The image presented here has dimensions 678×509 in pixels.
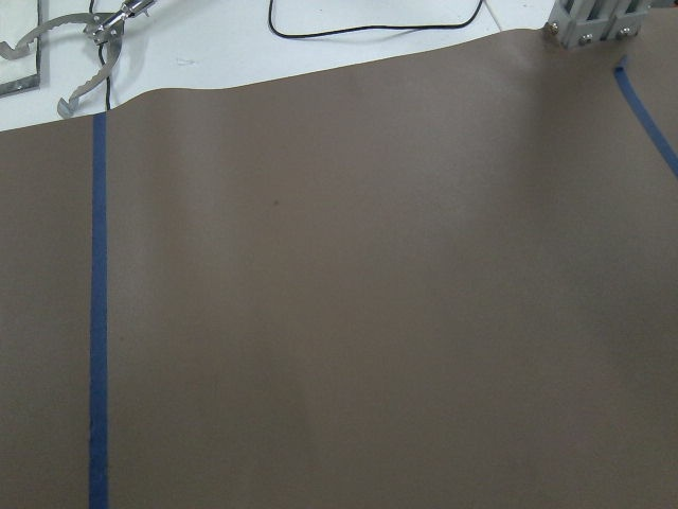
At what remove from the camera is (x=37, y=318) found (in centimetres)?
30.4

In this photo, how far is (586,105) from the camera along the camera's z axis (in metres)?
0.37

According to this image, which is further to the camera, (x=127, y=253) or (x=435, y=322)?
(x=127, y=253)

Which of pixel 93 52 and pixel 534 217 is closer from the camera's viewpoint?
pixel 534 217

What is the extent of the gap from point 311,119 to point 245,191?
78 millimetres

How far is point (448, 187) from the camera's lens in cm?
34.0

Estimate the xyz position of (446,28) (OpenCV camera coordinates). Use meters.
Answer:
(0.123, -0.264, 0.567)

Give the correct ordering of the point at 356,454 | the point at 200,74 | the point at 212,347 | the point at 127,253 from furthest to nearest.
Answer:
1. the point at 200,74
2. the point at 127,253
3. the point at 212,347
4. the point at 356,454

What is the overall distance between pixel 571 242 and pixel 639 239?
0.04m

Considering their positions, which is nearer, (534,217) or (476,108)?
(534,217)

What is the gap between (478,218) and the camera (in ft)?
1.07

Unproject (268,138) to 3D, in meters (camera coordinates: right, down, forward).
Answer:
(-0.052, -0.088, 0.364)

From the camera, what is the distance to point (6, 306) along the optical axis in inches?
12.15

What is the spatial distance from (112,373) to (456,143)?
0.894 feet

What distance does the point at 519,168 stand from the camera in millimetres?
345

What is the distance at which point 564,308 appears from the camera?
0.974ft

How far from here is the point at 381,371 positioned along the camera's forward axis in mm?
283

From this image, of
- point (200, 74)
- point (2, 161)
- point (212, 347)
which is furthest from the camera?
point (200, 74)

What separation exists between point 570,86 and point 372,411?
290 mm

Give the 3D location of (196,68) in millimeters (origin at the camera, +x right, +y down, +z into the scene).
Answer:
(-159, -210, 546)

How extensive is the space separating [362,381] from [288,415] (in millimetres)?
45

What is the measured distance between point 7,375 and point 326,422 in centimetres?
19.0

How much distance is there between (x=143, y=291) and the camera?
31.1cm
